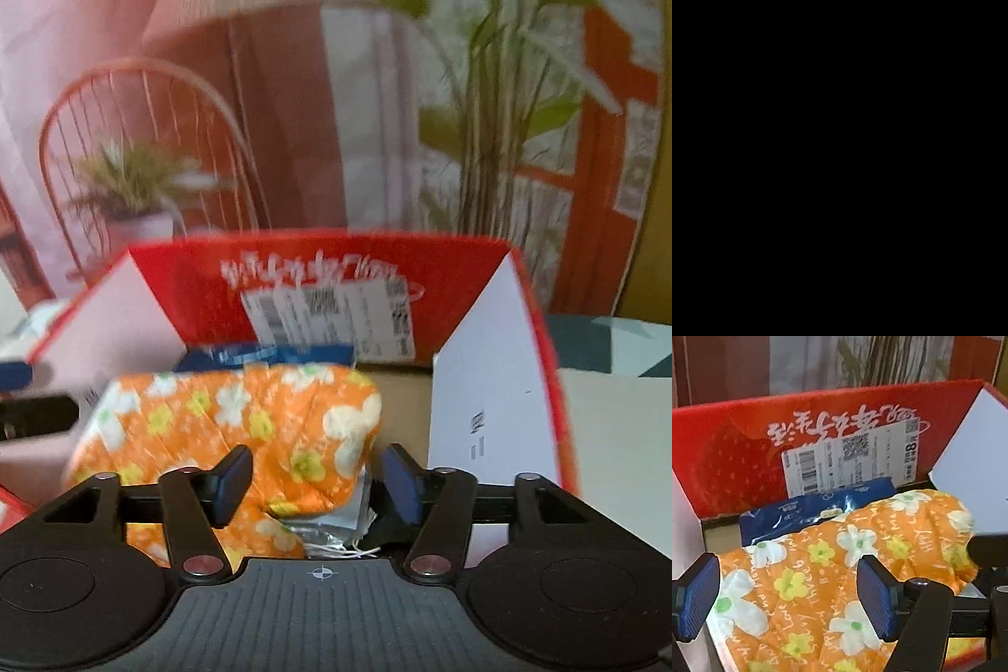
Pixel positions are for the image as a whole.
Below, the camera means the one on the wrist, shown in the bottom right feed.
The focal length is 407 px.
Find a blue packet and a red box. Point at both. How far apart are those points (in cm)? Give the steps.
Blue packet: at (821, 507), depth ≈ 31.0 cm
Red box: at (739, 436), depth ≈ 30.5 cm
Offset across the image ≈ 8.2 cm
Depth offset = 31.0 − 30.5 = 0.5 cm
Total distance = √(offset across the image² + depth offset²) = √(8.2² + 0.5²) = 8.2 cm
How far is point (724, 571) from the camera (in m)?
0.247
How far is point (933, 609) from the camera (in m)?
0.084
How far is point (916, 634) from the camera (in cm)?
7.3
